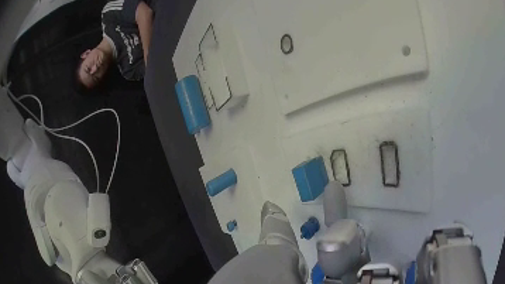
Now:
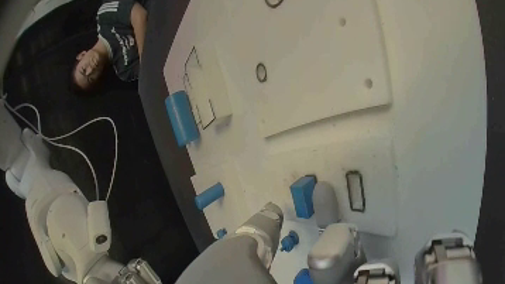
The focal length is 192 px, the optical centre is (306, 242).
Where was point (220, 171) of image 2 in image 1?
[233, 157]
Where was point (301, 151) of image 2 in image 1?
[328, 125]
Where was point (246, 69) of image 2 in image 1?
[269, 43]
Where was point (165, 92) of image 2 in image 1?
[174, 80]
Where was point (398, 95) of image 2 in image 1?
[434, 63]
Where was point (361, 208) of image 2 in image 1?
[395, 182]
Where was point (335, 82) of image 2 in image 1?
[369, 50]
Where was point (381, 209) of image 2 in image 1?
[416, 183]
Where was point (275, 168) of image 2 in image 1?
[297, 147]
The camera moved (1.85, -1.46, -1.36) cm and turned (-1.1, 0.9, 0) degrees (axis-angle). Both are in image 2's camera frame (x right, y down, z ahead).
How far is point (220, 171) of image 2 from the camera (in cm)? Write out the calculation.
In image 1: (233, 157)
Lens distortion: too large to triangulate
Depth by eye ≈ 23.2 cm
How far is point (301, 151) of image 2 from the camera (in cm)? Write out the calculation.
In image 1: (328, 125)
Lens distortion: too large to triangulate
Depth by eye ≈ 14.3 cm
